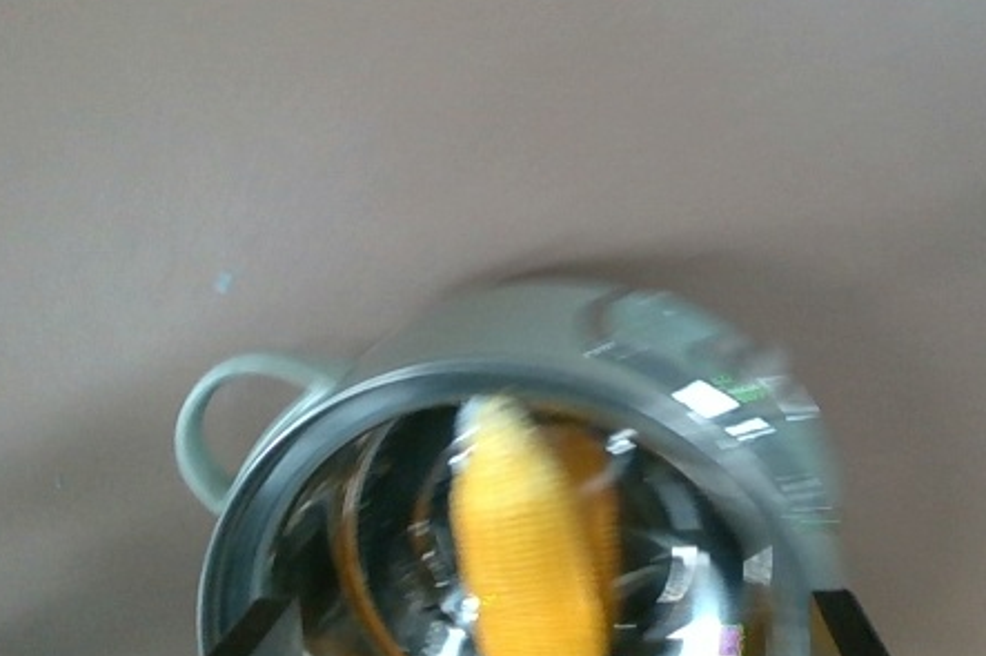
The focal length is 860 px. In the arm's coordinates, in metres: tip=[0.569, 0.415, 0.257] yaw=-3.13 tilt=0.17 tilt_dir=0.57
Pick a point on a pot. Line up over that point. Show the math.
Pot: at (357, 421)
Going straight down, the gripper lands at: (636, 391)
Offset right in the image ≈ -0.097 m
Offset up in the image ≈ -0.013 m
Image right, in the arm's axes = (cos(yaw), sin(yaw)) = (cos(-3.13), sin(-3.13)) = (-1.000, -0.012)
Image up, in the arm's axes = (-sin(yaw), cos(yaw)) = (0.012, -1.000)
Move = offset right * image right + offset up * image up = -0.097 * (-1.000, -0.012) + (-0.013) * (0.012, -1.000) = (0.097, 0.014) m
Target = tip + move = (0.569, 0.415) + (0.097, 0.014) = (0.666, 0.429) m
Distance to move = sqrt(0.097^2 + 0.014^2) = 0.098 m
Already lined up (within 0.02 m)? 0.098 >= 0.02, so no
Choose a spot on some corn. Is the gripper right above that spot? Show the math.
Corn: at (535, 568)
Going straight down, the gripper lands at: (636, 391)
Offset right in the image ≈ -0.040 m
Offset up in the image ≈ -0.076 m
Image right, in the arm's axes = (cos(yaw), sin(yaw)) = (cos(-3.13), sin(-3.13)) = (-1.000, -0.012)
Image up, in the arm's axes = (-sin(yaw), cos(yaw)) = (0.012, -1.000)
Move = offset right * image right + offset up * image up = -0.040 * (-1.000, -0.012) + (-0.076) * (0.012, -1.000) = (0.039, 0.076) m
Target = tip + move = (0.569, 0.415) + (0.039, 0.076) = (0.608, 0.491) m
Distance to move = sqrt(0.039^2 + 0.076^2) = 0.085 m
Lined up (within 0.02 m)? 0.085 >= 0.02, so no
